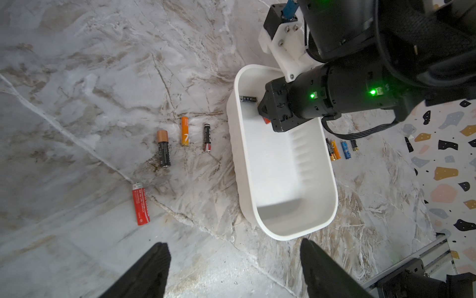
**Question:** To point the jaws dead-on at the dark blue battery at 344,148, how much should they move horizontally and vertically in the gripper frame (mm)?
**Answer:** 272 millimetres right and 85 millimetres down.

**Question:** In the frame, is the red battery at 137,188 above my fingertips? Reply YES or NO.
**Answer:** YES.

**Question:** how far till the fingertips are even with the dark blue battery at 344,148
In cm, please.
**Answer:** 31.5 centimetres.

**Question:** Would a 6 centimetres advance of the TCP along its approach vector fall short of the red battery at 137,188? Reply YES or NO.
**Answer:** YES.

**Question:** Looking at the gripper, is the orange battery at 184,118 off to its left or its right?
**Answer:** Left.

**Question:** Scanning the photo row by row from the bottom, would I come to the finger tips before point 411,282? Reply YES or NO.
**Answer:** NO.

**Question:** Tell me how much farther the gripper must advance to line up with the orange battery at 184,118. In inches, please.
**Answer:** 7.5 inches.

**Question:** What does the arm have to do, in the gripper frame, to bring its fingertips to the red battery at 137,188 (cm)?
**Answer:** 12.5 centimetres left, 4.5 centimetres down and 11.1 centimetres forward.

